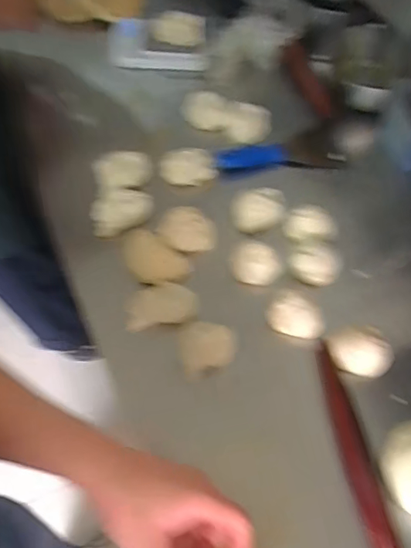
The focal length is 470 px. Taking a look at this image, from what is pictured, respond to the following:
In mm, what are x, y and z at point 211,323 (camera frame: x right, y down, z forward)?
(9, 73, 662)

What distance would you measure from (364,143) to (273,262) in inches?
14.69

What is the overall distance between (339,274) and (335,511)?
1.136 feet

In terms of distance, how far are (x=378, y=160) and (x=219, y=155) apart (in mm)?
285

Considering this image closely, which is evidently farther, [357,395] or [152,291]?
[152,291]

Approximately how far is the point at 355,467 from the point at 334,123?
2.106 ft

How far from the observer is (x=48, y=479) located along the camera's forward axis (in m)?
1.323

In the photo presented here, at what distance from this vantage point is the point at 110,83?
3.541 feet

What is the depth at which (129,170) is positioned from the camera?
2.685 feet

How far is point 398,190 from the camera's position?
0.783 metres

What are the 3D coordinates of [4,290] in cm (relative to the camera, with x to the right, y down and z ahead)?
(-58.5, 5.5, 140.4)

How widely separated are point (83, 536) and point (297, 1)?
138.6 centimetres

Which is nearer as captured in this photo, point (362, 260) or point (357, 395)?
point (357, 395)

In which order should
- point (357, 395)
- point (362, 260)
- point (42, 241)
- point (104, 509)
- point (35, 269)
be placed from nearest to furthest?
point (104, 509), point (357, 395), point (362, 260), point (42, 241), point (35, 269)

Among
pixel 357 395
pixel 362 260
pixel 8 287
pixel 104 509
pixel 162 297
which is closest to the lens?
pixel 104 509

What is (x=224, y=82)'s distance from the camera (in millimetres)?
956

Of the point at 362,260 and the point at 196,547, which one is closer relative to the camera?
the point at 196,547

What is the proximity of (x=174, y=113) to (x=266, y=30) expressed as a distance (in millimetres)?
246

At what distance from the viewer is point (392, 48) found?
3.089 feet

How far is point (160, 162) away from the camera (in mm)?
811

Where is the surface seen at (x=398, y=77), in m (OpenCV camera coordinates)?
(0.336, -0.338, 0.820)

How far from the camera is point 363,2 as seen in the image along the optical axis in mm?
894

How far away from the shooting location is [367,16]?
91.8 centimetres
